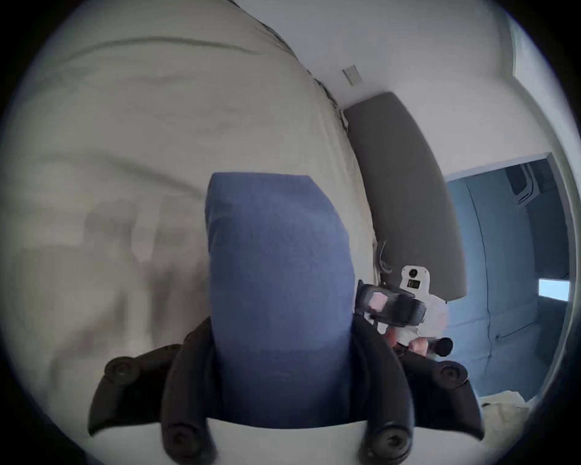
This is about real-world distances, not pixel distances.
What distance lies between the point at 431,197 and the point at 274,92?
35.98 inches

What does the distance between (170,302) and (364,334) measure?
149 mm

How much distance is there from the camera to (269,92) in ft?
1.07

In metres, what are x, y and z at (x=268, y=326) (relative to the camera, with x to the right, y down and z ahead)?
(-0.009, 0.039, 0.065)

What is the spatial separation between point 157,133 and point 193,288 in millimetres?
162

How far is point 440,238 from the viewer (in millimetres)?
678

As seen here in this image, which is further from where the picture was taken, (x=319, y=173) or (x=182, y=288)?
(x=319, y=173)

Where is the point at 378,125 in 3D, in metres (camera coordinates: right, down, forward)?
(0.630, -0.764, 0.983)

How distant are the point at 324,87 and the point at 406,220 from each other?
1101mm

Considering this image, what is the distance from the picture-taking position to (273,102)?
12.96 inches

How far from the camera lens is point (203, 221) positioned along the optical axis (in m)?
0.17

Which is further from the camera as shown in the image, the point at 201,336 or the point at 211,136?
the point at 211,136

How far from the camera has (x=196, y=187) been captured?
0.16 m

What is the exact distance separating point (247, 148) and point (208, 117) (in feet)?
0.25

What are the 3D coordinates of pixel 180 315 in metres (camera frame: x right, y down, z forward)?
(-0.098, 0.074, 0.123)

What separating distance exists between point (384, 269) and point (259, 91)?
89.0cm

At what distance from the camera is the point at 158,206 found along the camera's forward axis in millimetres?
126

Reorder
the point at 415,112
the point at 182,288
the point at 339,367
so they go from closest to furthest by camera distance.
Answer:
the point at 339,367 → the point at 182,288 → the point at 415,112

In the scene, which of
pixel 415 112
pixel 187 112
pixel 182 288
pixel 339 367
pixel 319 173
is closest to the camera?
pixel 339 367

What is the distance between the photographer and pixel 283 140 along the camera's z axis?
33.2cm

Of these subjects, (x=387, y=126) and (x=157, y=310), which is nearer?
(x=157, y=310)

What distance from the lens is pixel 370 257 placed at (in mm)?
744

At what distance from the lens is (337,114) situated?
1.08m
